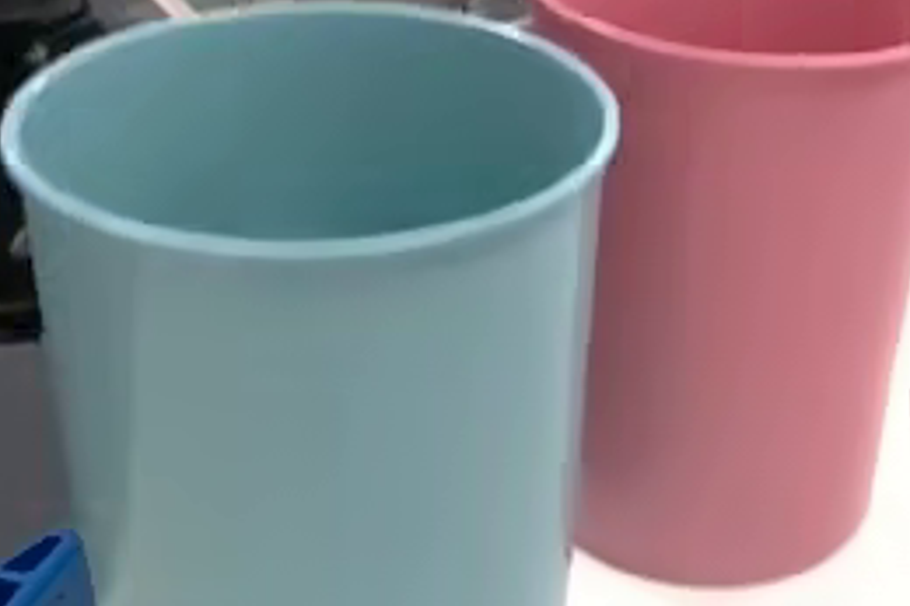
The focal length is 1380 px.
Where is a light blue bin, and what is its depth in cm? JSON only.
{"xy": [316, 355], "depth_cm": 32.0}
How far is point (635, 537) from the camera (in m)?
0.530
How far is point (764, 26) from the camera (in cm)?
57.8
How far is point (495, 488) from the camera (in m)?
0.367
